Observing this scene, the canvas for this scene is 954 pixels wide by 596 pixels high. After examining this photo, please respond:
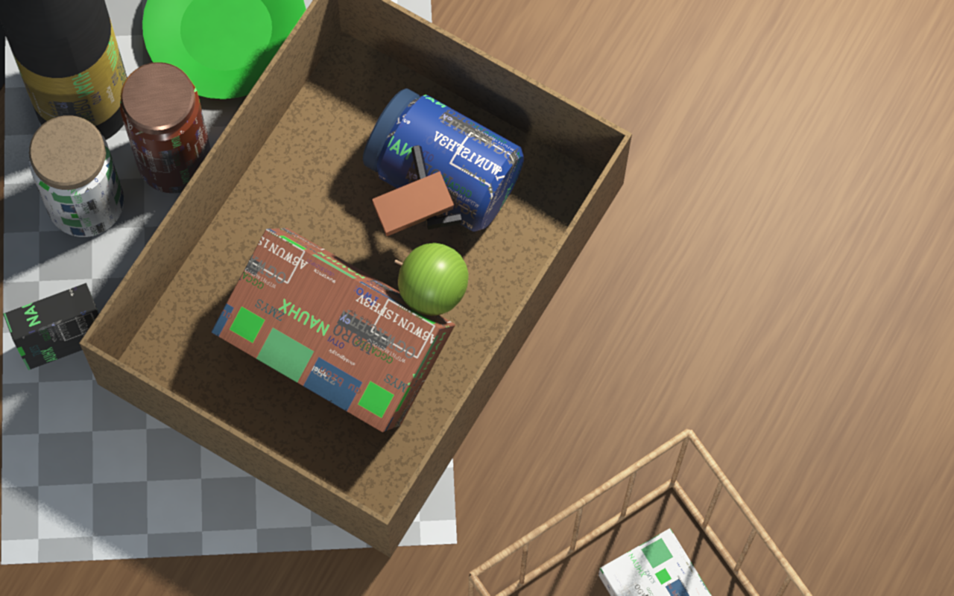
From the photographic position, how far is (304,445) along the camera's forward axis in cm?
228.5

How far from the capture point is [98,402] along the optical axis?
90.49 inches

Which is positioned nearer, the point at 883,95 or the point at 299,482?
the point at 299,482

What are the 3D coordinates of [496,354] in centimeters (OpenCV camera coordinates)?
(1.7, 4.8, 220.5)

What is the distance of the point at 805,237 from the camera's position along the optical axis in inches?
92.65

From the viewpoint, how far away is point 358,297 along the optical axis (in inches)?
87.68

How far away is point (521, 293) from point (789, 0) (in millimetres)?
380

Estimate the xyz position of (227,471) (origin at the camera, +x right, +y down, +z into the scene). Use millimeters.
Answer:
(-216, 150, 2280)

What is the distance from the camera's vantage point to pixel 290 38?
7.477ft

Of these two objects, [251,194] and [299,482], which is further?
[251,194]

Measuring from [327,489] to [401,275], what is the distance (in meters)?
0.196

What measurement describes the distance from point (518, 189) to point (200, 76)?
0.307 meters

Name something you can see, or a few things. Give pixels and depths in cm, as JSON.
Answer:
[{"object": "box", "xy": [332, 328], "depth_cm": 223.2}]

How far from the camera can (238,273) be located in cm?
233.4

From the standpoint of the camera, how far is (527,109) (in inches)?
91.63

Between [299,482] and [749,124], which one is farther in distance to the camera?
[749,124]

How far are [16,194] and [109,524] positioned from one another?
31.8 centimetres

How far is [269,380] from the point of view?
2.303 metres
